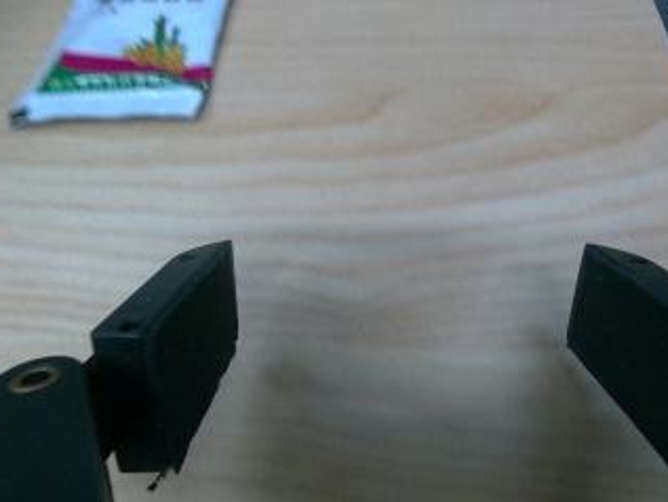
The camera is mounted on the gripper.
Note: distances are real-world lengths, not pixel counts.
Please give distance of the spot at 232,311 from the spot at 532,313. Answer in a sentence.

The real-world distance between the spot at 232,311 and the spot at 532,313 is approximately 3.0 inches.

What distance separates the spot at 81,302 from the spot at 629,370? Answer in a sentence.

Measured in 3D, the distance from the spot at 81,302 to the spot at 629,370 is 5.2 inches.

Which one is less deep in the scene, the spot at 81,302 or the spot at 424,484? Answer in a sentence.

In this photo, of the spot at 81,302 and the spot at 424,484, the one closer to the camera is the spot at 424,484.

